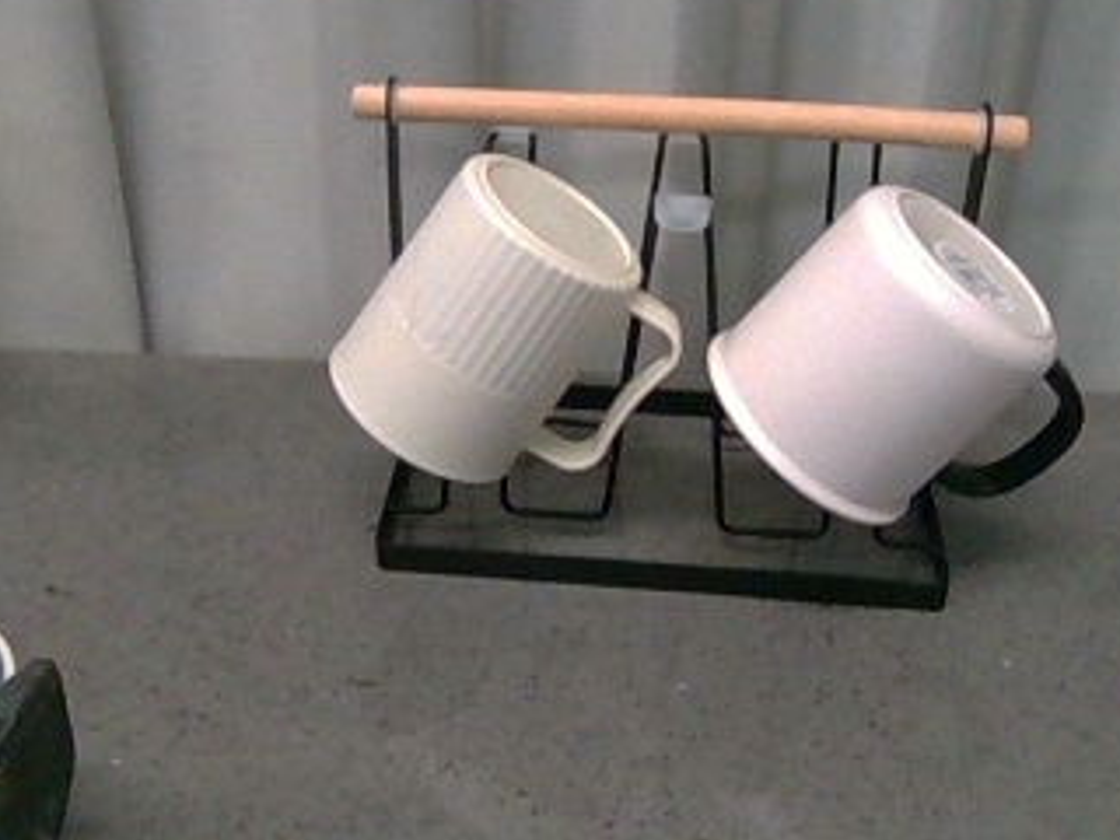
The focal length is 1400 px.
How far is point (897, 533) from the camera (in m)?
0.57
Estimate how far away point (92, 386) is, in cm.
68.4
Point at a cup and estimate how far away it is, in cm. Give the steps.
Position in the image: (456, 365)
Edges: (425, 467), (604, 216)
Size in the image = √((604 - 425)² + (467 - 216)²) = 308 px
Real size ≈ 11.3 cm
Distance from the camera = focal length × real size / size in the image = 1400 × 11.3 / 308 = 51.4 cm
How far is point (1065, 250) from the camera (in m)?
0.68
